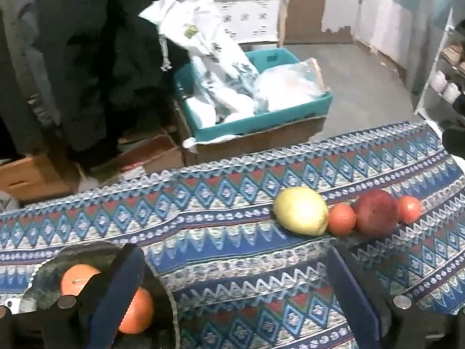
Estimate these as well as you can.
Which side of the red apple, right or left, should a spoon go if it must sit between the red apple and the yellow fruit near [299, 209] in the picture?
left

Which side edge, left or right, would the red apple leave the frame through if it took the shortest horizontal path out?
right

